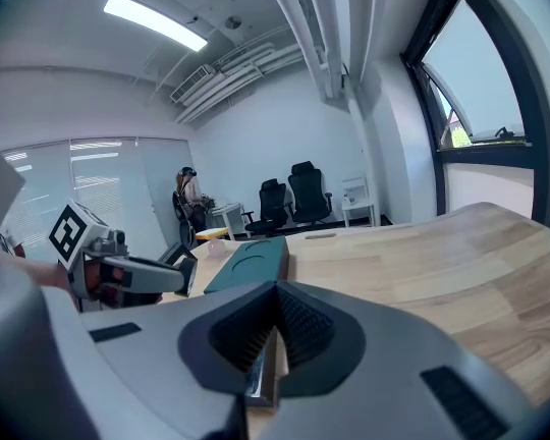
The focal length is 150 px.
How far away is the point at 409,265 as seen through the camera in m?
0.27

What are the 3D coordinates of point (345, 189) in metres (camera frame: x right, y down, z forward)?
(1.056, -0.438, 2.140)

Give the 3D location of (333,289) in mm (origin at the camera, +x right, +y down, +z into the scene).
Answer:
(119, 145, 294)

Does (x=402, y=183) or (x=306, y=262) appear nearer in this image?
(x=306, y=262)

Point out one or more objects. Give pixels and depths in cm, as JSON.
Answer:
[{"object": "green box", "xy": [252, 255], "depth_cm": 40.9}]

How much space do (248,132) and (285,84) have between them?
108.1 cm

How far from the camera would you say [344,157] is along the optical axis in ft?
6.86

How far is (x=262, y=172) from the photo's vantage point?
263.4 centimetres

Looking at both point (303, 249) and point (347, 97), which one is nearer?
point (303, 249)

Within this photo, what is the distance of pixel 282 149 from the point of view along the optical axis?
238.7cm

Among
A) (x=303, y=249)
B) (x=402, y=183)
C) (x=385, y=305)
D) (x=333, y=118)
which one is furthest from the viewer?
(x=333, y=118)

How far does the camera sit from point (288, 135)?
2286 mm

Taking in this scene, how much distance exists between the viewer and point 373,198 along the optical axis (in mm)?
1740

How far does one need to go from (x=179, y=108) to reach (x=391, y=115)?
3.84 metres

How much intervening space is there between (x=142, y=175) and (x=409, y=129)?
11.551 ft

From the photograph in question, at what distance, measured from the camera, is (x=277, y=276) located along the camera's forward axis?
28.6 centimetres

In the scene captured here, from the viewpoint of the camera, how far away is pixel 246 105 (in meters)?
2.37

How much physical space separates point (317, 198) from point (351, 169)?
27.30 inches
